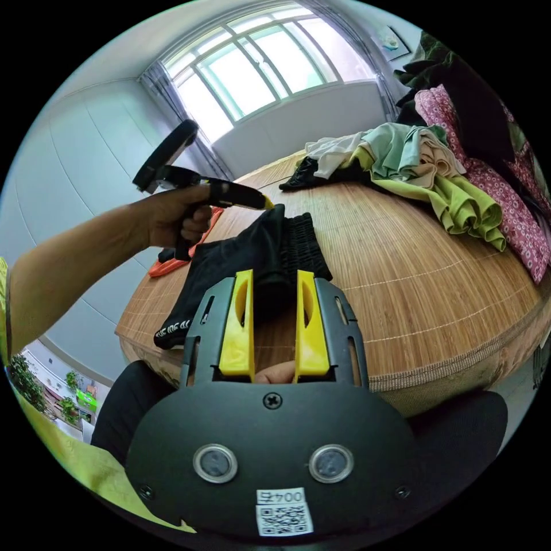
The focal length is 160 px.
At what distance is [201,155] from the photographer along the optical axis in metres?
1.778

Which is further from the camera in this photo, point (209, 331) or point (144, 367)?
point (144, 367)

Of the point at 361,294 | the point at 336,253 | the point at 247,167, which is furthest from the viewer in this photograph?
the point at 247,167

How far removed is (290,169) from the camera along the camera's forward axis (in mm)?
794

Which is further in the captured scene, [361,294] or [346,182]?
[346,182]

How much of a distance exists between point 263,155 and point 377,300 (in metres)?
2.336

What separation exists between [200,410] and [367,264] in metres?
0.233

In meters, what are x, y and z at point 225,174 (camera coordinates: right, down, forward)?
(-0.721, -1.549, 2.015)

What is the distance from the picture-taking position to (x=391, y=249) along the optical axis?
19.5 cm

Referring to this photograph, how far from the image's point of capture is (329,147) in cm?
42.9

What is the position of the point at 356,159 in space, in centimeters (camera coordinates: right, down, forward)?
(21.8, -31.9, 32.4)

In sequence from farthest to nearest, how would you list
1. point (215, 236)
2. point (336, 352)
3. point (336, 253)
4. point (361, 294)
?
point (215, 236) → point (336, 253) → point (361, 294) → point (336, 352)

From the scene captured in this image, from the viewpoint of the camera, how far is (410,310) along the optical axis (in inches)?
5.31

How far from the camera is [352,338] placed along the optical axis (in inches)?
2.81

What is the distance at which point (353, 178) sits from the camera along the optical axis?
38.0 centimetres

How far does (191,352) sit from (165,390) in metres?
0.451

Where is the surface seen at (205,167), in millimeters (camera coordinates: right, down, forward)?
(-1040, -1685, 1945)

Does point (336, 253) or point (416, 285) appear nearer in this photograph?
point (416, 285)

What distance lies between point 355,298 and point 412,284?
0.075 m

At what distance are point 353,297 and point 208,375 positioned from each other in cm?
17.8

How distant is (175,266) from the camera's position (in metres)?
0.566

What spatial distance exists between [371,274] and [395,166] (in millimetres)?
314

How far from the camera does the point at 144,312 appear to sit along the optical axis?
1.537 feet
